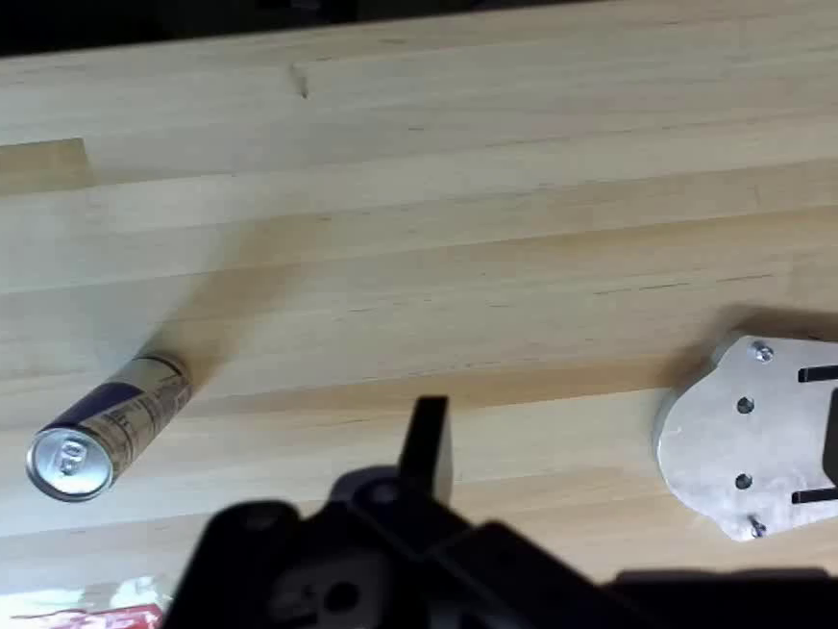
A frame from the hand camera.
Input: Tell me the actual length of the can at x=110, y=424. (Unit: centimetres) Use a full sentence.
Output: From one end to the other, the can at x=110, y=424 is roughly 13.6 centimetres.
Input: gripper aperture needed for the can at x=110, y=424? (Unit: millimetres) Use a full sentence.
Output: Width-wise, the can at x=110, y=424 comes in at 55 millimetres.
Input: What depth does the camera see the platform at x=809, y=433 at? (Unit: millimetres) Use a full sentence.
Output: The platform at x=809, y=433 sits 575 millimetres from the camera.
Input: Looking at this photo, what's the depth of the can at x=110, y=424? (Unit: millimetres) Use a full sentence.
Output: The can at x=110, y=424 is at a depth of 438 millimetres.
